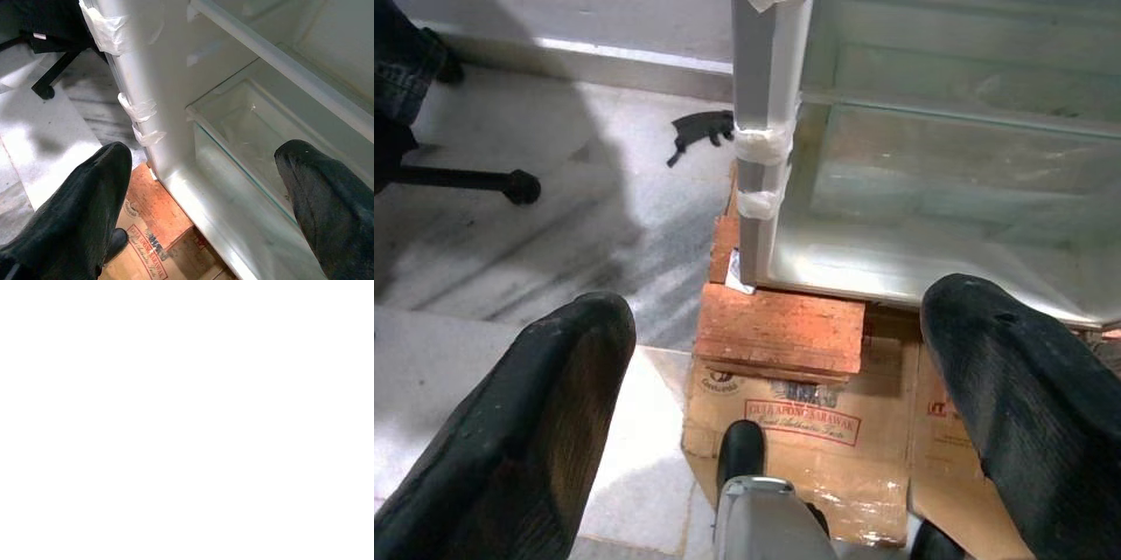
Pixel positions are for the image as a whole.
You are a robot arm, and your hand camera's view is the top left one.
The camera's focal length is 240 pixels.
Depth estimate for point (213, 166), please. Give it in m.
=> 0.441m
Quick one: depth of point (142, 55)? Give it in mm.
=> 229mm
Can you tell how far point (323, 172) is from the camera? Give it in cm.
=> 6.9cm
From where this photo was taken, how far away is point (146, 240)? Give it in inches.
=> 26.3in
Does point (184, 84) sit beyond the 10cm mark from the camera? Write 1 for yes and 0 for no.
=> 1
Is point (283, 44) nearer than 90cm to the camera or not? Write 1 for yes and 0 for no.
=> 1
